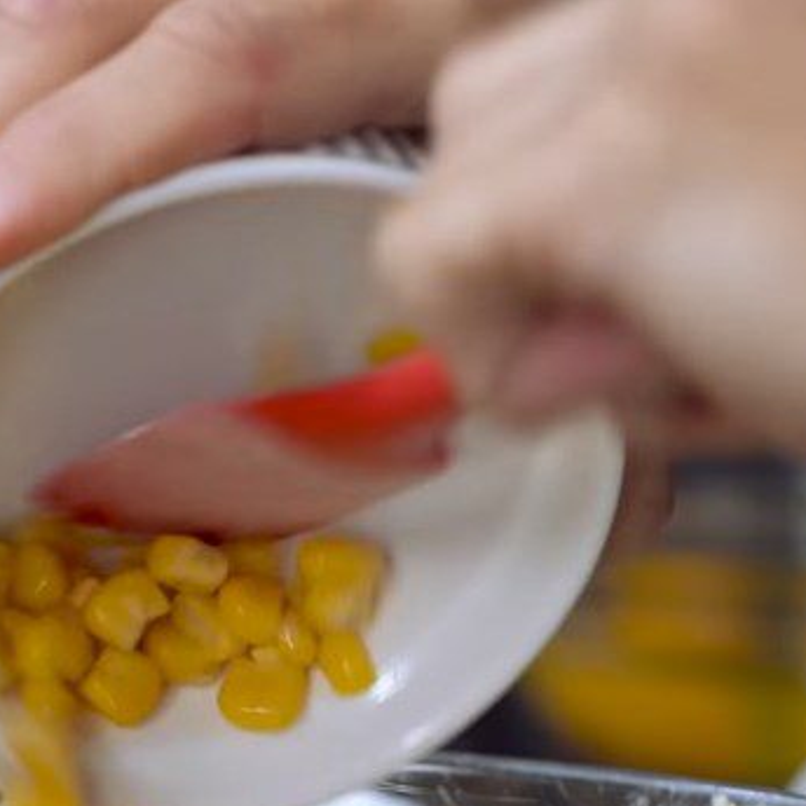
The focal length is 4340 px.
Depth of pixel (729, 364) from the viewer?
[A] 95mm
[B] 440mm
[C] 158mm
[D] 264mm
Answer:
[B] 440mm
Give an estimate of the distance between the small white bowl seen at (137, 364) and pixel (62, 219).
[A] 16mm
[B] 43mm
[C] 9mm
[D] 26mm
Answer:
[B] 43mm
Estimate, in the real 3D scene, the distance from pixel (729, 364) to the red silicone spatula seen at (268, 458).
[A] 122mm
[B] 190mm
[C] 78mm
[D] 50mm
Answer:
[A] 122mm
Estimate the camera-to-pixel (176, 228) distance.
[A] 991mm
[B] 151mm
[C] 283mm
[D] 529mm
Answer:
[D] 529mm
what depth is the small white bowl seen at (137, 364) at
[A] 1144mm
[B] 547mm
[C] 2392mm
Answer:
[B] 547mm
